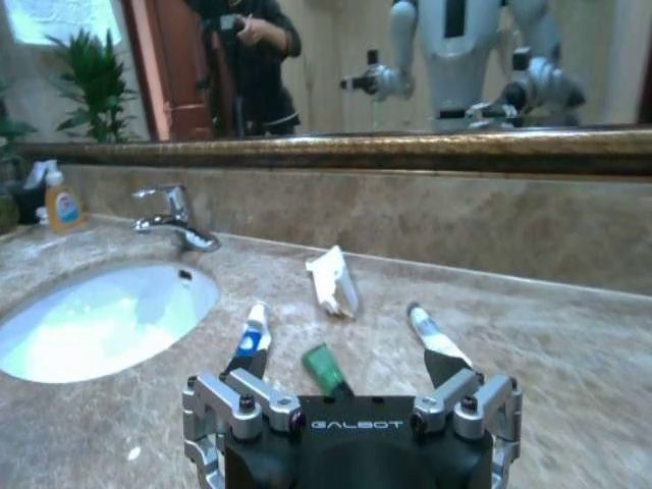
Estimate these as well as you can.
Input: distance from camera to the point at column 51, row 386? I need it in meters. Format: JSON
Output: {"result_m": 0.443}
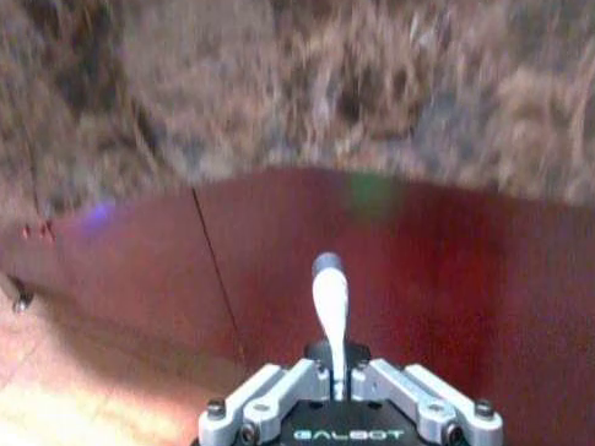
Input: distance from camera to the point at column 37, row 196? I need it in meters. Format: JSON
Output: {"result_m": 0.382}
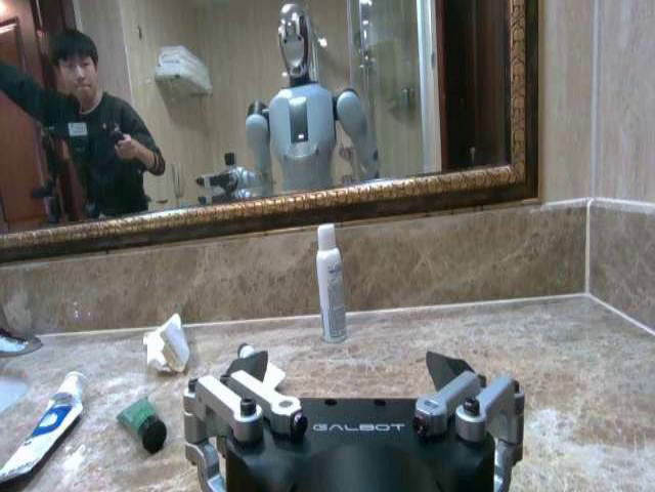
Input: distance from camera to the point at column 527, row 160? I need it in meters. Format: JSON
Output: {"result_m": 0.558}
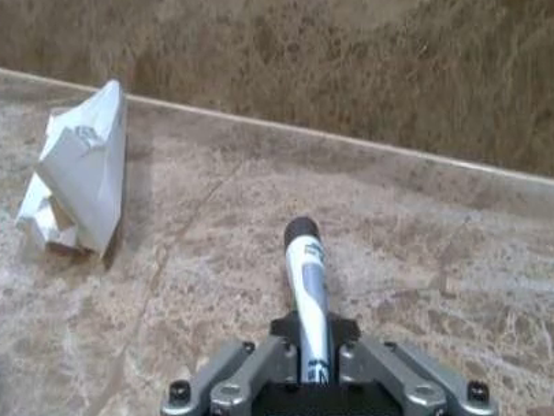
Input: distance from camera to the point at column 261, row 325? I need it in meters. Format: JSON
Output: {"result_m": 0.233}
